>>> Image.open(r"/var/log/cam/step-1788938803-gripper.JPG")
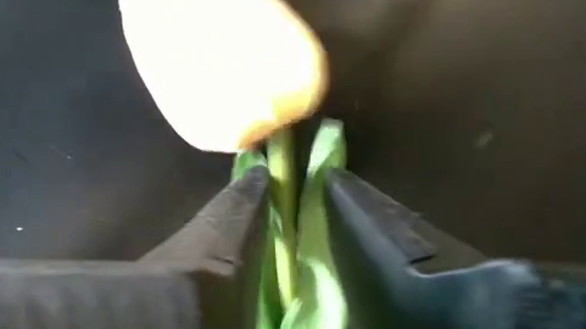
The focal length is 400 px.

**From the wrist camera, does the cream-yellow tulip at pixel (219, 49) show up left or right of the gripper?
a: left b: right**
a

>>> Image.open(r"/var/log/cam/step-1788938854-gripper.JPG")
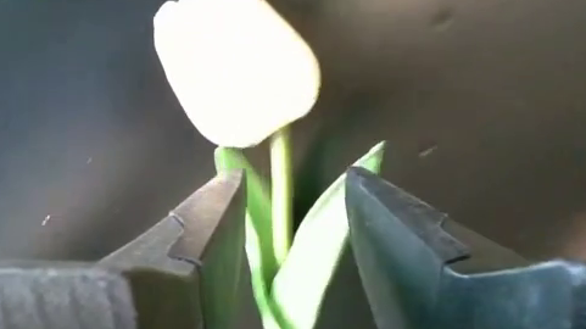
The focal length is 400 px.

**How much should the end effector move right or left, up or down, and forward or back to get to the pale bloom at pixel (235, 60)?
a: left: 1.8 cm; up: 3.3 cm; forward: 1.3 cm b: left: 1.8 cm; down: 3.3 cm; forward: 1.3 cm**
a

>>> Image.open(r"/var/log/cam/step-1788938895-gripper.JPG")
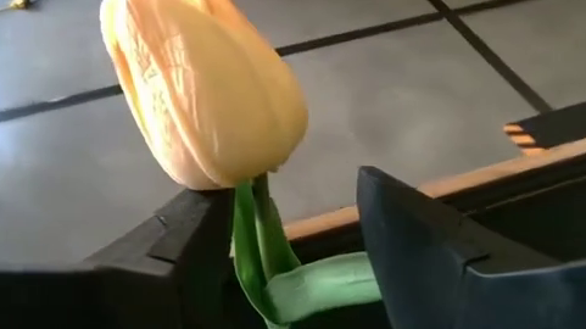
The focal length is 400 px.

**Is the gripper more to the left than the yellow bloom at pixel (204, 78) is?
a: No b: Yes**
a

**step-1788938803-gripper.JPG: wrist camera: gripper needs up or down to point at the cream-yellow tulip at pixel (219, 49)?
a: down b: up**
b

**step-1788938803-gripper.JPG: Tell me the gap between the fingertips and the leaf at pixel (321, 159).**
1.1 cm.

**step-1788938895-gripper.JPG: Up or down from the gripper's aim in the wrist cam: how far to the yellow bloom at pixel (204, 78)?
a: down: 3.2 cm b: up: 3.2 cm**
b

